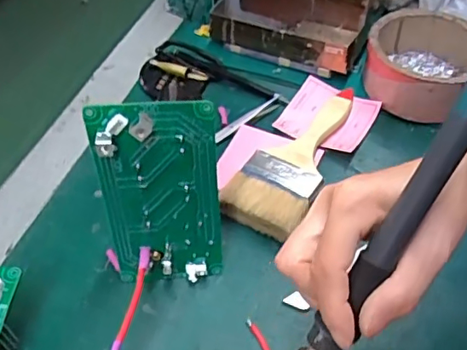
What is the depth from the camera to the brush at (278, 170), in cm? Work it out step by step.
Edges: (352, 90), (242, 224)
True size parallel to the image plane ≈ 16.3 cm
Size in pixels = sqrt((352 - 242)^2 + (224 - 90)^2) = 173 px
Focal length ≈ 540 px
Distance = focal length * true size / size in pixels = 540 * 16.3 / 173 = 50.9 cm
